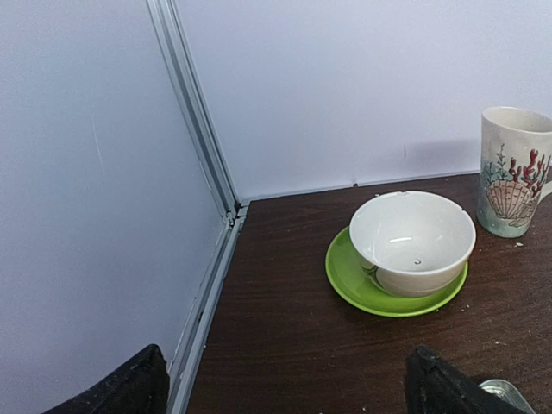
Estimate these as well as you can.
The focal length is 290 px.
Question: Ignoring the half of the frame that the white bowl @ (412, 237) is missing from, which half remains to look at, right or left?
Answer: right

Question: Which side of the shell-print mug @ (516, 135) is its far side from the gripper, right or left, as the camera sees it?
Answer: right

